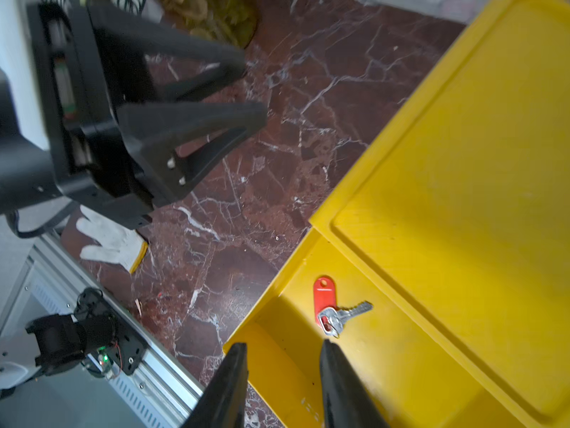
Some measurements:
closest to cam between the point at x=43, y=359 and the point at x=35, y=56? The point at x=35, y=56.
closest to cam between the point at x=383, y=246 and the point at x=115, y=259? The point at x=383, y=246.
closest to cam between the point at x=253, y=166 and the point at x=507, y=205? The point at x=507, y=205.
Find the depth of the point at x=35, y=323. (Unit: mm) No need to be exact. The depth is 387 mm.
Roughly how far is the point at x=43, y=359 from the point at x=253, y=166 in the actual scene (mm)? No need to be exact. roughly 439 mm
